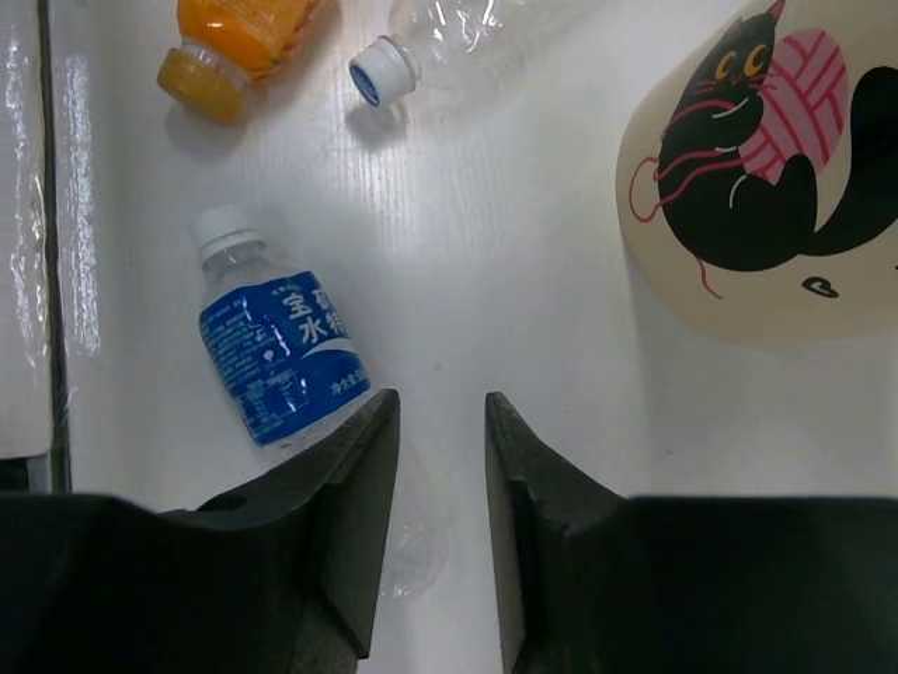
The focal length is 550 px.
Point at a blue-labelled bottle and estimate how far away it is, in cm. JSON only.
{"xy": [288, 364], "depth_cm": 25.0}
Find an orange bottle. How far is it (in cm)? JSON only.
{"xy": [239, 41], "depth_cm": 27.7}
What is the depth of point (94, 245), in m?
0.290
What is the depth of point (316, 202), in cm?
31.7
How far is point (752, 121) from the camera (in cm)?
25.3
